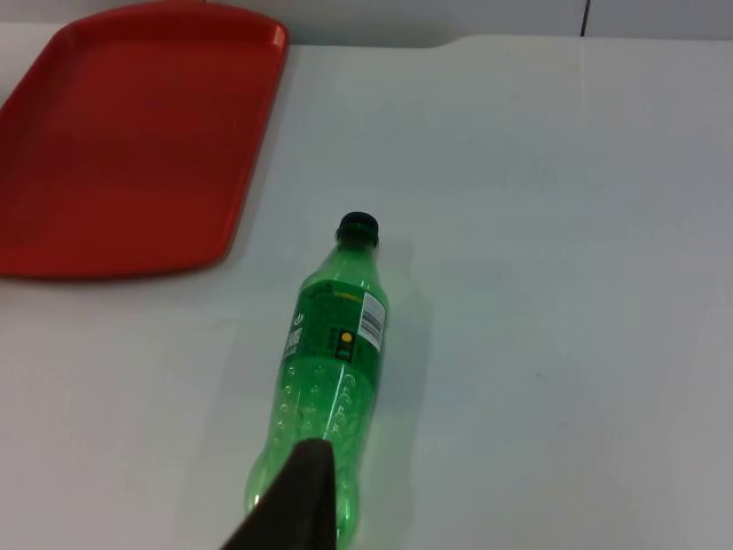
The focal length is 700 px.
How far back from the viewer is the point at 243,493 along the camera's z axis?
0.418 meters

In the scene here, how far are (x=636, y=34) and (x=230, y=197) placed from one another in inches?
17.37

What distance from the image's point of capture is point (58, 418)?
1.509 feet

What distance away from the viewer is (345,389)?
401mm

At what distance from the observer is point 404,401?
1.483 feet

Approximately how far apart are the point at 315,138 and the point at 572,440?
357mm

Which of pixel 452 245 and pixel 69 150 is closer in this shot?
pixel 452 245

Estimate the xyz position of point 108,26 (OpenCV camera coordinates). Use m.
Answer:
(-0.274, -0.286, 0.751)

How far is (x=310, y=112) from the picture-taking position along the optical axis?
0.662 meters

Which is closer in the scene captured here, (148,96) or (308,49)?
(148,96)

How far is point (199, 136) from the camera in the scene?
642mm

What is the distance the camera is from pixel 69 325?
1.674 ft

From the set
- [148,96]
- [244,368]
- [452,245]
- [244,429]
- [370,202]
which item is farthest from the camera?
[148,96]

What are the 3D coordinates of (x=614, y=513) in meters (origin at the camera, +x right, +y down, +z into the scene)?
(0.141, 0.123, 0.397)

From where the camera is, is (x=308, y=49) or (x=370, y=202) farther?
(x=308, y=49)

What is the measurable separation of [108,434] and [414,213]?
0.281 meters

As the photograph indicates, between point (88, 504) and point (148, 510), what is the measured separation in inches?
1.45

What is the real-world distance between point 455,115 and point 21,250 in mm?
389

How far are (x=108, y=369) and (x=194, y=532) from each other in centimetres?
14.0

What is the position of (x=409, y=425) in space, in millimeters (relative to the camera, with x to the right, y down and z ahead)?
(28, 83, 441)

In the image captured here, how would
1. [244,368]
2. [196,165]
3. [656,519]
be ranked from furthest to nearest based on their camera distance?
1. [196,165]
2. [244,368]
3. [656,519]

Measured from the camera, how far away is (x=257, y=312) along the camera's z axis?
50.8 centimetres

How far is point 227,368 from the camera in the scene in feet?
1.567
